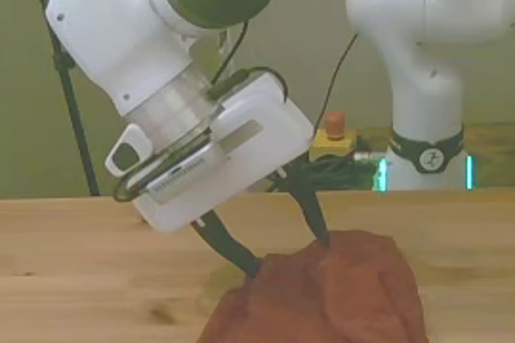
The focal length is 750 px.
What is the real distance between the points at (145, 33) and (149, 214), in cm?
18.9
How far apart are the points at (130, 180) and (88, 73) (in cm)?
11.3
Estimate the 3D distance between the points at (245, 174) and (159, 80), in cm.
11.9
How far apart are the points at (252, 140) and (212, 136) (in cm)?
3.9
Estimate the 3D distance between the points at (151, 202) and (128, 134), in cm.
8.5
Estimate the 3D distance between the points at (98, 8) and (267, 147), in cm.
19.1
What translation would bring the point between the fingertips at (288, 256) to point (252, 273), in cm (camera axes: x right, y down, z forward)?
-3.9, 1.8, 0.7
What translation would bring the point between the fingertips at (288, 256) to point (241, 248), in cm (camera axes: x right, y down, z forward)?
-5.1, -0.8, 0.5
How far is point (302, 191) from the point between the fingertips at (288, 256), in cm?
8.0
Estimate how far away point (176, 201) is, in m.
0.759
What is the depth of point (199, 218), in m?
0.774
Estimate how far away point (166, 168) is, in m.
0.742
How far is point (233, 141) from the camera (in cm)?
71.6
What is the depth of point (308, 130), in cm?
71.2
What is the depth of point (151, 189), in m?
0.761
